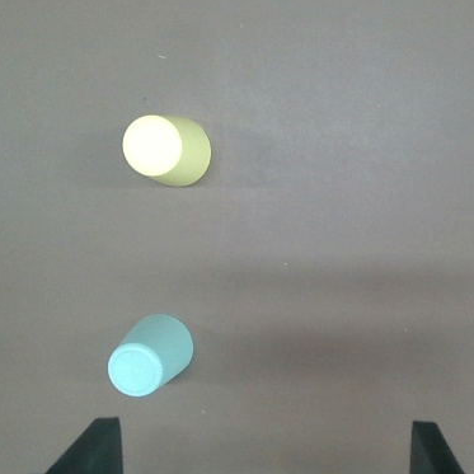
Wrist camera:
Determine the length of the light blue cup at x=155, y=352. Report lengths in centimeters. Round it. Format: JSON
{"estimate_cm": 10}
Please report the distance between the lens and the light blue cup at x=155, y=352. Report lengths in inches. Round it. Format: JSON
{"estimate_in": 19}
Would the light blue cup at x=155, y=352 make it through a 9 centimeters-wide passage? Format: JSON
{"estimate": true}
